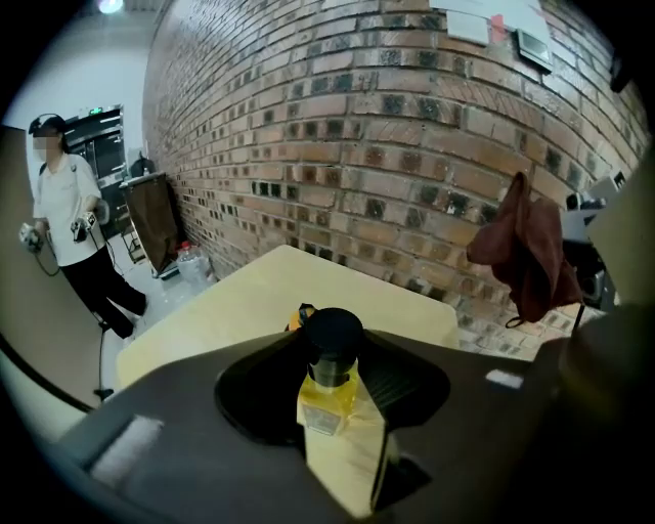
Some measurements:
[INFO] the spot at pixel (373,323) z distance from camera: 317 mm
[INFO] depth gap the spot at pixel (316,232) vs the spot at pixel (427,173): 217 mm
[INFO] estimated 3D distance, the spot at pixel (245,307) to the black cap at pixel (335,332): 318 mm
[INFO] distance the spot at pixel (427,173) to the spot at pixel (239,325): 510 mm
